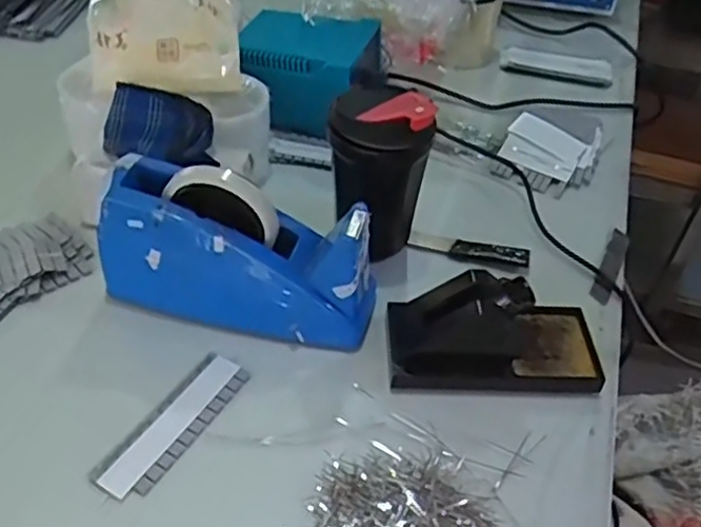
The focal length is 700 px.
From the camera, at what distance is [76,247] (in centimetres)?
60.6

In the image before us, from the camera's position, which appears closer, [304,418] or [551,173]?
[304,418]

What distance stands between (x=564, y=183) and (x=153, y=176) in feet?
1.392

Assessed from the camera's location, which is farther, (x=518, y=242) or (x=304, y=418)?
(x=518, y=242)

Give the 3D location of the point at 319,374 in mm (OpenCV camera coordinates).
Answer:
(-24, 85, 537)

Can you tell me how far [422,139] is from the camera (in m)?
0.543

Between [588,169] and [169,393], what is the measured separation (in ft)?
1.629

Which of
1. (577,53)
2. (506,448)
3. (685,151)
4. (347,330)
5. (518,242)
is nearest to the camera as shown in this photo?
(506,448)

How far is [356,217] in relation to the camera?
1.680 feet

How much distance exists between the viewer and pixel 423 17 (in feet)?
2.334

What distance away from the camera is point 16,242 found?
604 mm

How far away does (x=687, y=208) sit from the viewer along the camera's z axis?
5.136 feet

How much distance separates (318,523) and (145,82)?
0.405 m

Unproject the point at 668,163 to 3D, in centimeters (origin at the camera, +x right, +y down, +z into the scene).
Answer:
(62.2, -19.4, 136.4)

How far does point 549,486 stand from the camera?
0.481m

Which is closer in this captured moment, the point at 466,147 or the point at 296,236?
the point at 296,236

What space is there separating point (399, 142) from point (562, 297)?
210mm

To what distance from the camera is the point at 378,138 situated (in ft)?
1.726

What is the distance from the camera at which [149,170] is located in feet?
1.780

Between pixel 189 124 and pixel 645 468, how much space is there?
736mm

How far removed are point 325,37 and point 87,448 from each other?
44.2 centimetres

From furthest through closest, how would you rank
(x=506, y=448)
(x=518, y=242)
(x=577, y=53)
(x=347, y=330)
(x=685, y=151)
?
(x=685, y=151)
(x=577, y=53)
(x=518, y=242)
(x=347, y=330)
(x=506, y=448)

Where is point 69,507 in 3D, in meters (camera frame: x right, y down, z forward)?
(-0.178, 0.154, 0.443)
